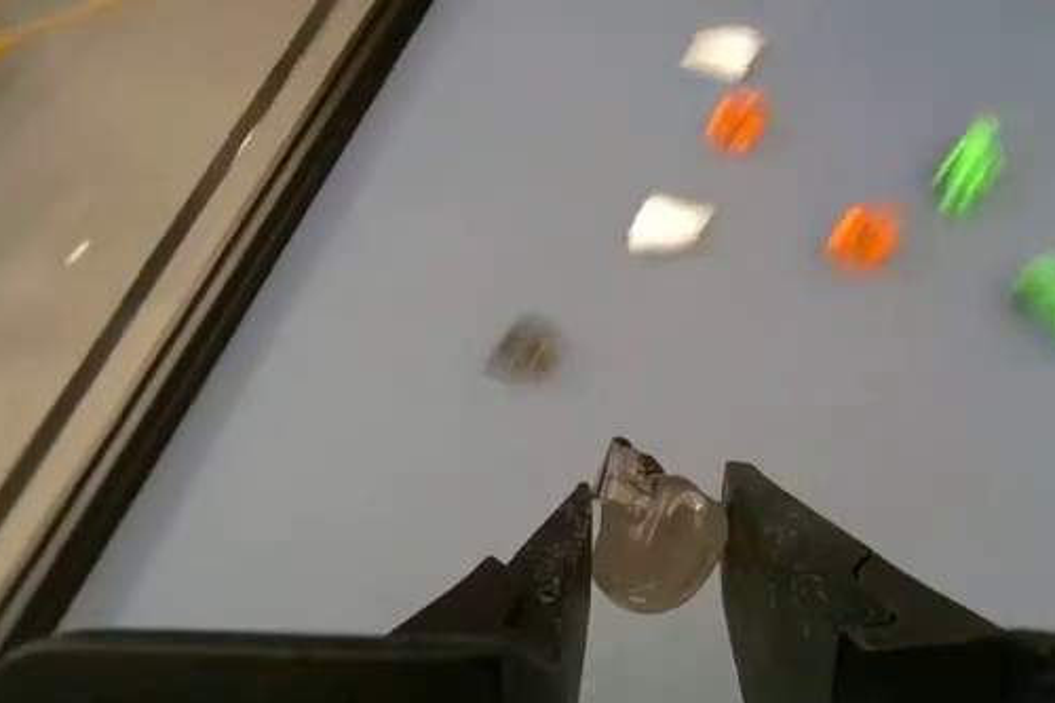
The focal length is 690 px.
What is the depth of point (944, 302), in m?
0.256
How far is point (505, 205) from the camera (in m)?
0.327
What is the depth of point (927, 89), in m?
0.298
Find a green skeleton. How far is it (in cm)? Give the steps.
Position in the image: (971, 167)
Endpoints: (952, 152), (992, 183)
Size in the image = √((992 − 952)² + (183 − 152)²) = 51 px
True size ≈ 2.0 cm
Distance = focal length × true size ÷ size in the image = 690 × 2.0 ÷ 51 = 27.1 cm
